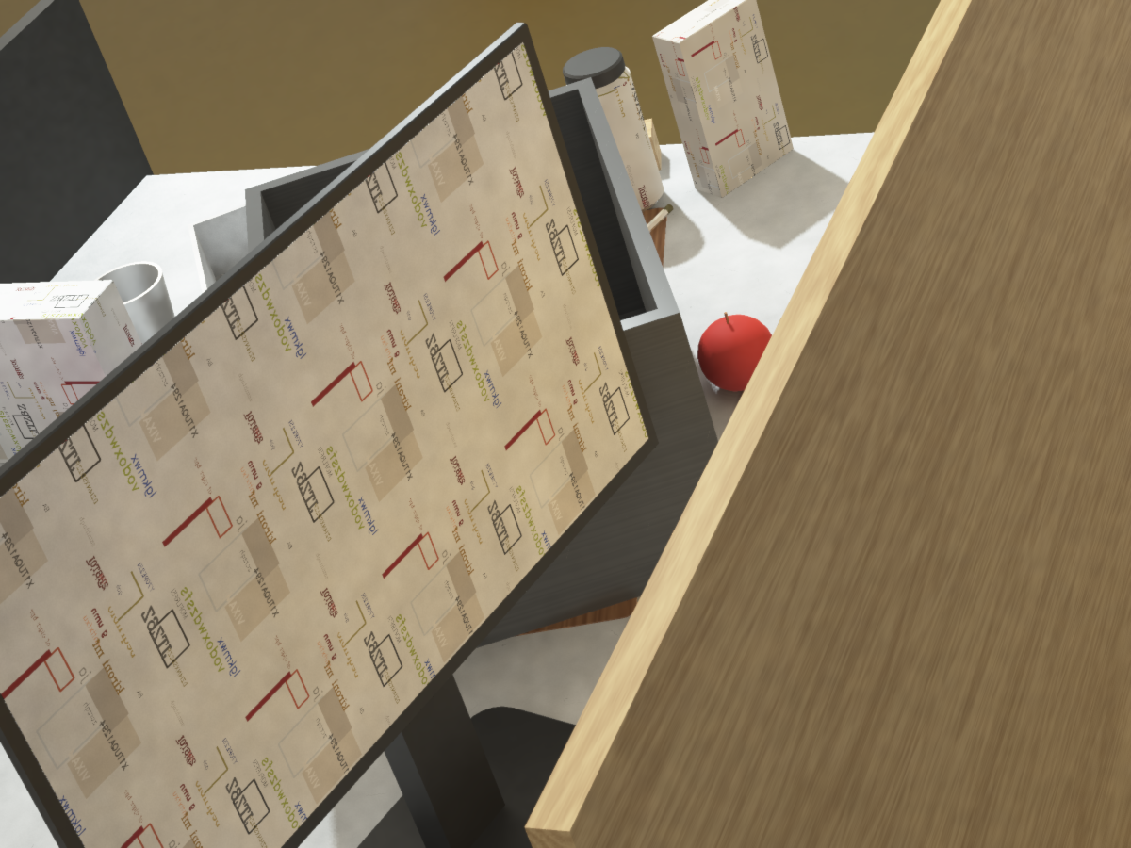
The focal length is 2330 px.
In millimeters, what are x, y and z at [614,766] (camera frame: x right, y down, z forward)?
(20, 140, 953)

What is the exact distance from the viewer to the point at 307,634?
135.0cm

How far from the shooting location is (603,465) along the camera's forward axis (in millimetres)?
1558

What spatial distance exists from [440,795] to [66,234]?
43.93 inches

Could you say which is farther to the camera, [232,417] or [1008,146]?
[1008,146]

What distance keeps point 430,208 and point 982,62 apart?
352 millimetres

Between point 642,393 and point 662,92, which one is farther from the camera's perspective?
point 662,92

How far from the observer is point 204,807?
4.274 ft

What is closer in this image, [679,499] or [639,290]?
[679,499]

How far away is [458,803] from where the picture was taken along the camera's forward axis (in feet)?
4.93

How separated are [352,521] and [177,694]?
15.7 centimetres

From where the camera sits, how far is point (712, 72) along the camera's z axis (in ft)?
6.86

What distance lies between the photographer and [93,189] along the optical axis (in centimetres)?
245.6

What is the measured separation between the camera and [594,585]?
1.69 metres

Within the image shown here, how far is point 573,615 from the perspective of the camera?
169.8 cm

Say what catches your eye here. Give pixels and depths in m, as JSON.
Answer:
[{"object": "box", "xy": [723, 93], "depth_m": 2.107}]

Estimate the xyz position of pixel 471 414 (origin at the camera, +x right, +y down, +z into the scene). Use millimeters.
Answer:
(-58, -6, 1440)

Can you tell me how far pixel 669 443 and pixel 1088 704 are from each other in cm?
35.6
